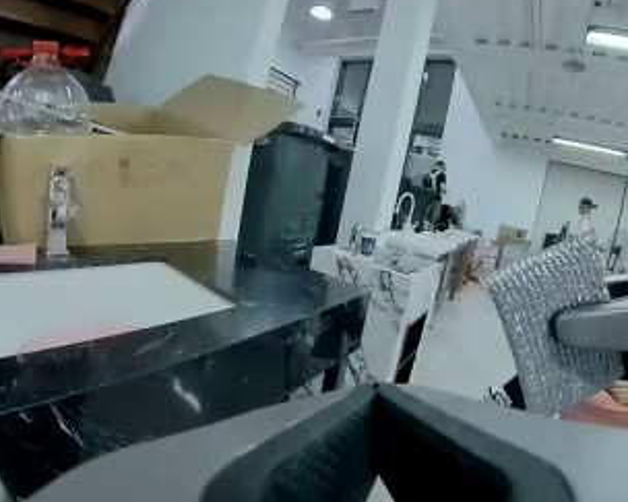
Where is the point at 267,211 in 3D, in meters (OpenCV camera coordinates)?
(-0.209, -0.173, 1.395)

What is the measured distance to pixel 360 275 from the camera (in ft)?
3.946

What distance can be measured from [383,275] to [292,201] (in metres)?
0.612

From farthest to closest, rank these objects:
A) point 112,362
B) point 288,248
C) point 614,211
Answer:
point 614,211 > point 288,248 > point 112,362

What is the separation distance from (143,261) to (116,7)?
6.467 feet

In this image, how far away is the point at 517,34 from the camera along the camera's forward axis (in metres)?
2.150

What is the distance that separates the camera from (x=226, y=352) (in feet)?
1.297

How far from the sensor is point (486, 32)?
2.296 metres

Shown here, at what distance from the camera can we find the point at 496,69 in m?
2.933

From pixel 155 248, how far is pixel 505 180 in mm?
5272

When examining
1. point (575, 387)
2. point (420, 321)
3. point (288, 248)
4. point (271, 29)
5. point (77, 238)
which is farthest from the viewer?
point (288, 248)

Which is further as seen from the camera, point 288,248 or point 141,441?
point 288,248

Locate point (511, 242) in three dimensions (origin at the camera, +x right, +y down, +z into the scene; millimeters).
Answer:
(3222, -98, 4492)

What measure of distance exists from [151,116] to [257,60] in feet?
1.497

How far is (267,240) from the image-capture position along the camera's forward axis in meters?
1.436

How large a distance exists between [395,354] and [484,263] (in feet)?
14.584

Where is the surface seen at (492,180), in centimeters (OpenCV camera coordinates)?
(297.4, -116.6, 459.4)

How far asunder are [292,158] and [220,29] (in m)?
0.656

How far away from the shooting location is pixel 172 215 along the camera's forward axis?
788 mm

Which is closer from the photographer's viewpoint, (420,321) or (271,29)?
(271,29)

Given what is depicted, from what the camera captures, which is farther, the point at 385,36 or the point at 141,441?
the point at 385,36

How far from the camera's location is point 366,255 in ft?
5.054

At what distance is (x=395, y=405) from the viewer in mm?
96
